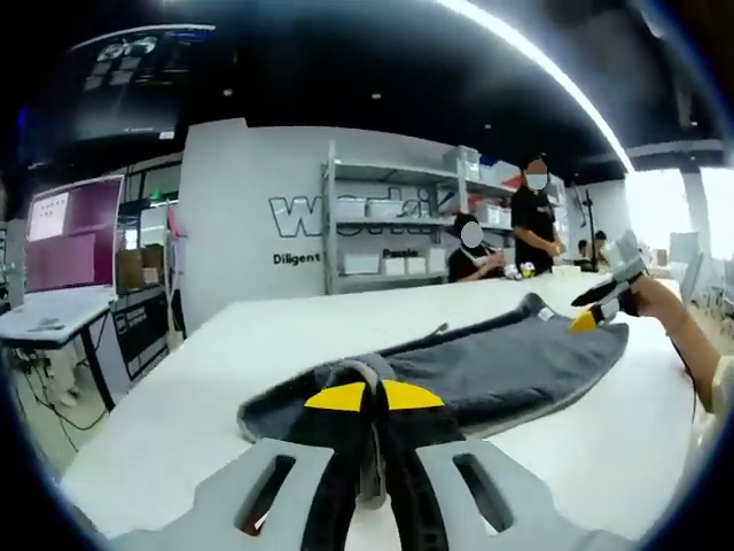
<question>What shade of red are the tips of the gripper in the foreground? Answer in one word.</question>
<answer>Yellow</answer>
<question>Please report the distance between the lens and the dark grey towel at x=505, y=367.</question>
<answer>1.0 feet.</answer>
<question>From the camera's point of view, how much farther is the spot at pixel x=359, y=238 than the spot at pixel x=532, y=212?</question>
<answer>4.4 feet.</answer>
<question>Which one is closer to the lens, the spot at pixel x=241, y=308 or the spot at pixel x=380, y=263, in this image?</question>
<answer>The spot at pixel x=241, y=308.</answer>
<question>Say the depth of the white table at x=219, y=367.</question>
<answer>1.1 feet.</answer>
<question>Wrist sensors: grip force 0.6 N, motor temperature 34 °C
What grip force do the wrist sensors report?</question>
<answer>0.6 N</answer>
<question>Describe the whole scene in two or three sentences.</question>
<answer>A wide-angle view shows a gripper holding part of a dark grey cloth on a white table, with a person's arm and a second gripper on the right. Behind the table are metal shelves holding bins, a wall with lettering on it, and people, one of them standing in dark clothes. A screen is on the left, and bright windows are on the right under a dark ceiling.</answer>
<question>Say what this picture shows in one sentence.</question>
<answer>A gripper with two jaws pinches the edge of a dark grey cloth lying on a white table, while another hand-held gripper is at the right.</answer>
